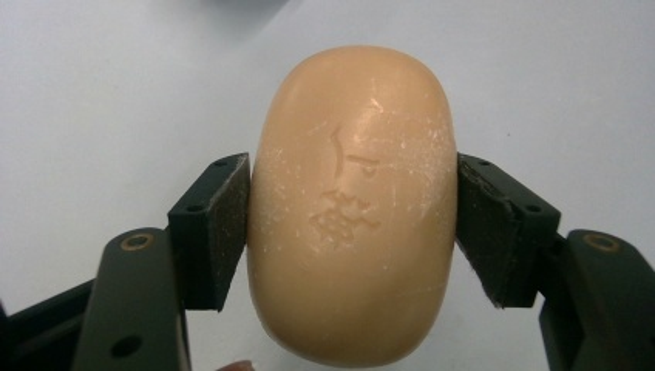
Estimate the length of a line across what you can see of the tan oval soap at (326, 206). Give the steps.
True span: about 5.4 cm
Opposite edges: (251, 206), (454, 206)
Span in pixels = 454 - 251 = 203 px
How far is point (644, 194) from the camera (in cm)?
18.3
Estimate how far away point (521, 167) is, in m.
0.19
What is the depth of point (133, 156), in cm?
20.5
